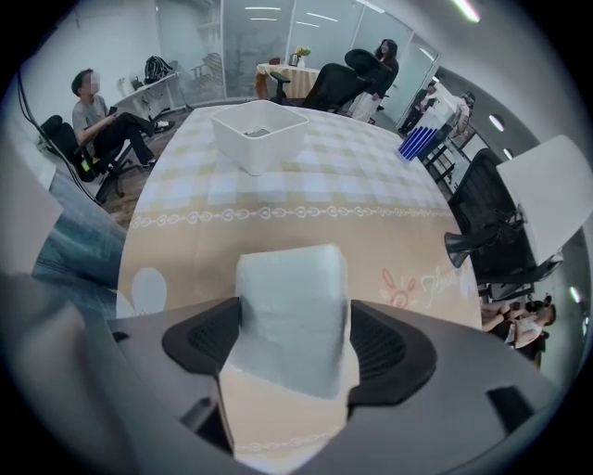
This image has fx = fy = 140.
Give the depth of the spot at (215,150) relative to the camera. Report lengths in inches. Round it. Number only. 9
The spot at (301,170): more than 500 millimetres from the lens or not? no
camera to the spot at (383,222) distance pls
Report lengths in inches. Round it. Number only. 9
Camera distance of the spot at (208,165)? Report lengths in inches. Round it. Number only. 8
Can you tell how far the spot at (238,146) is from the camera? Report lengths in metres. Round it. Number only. 0.18
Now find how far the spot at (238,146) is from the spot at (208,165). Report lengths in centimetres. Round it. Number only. 8
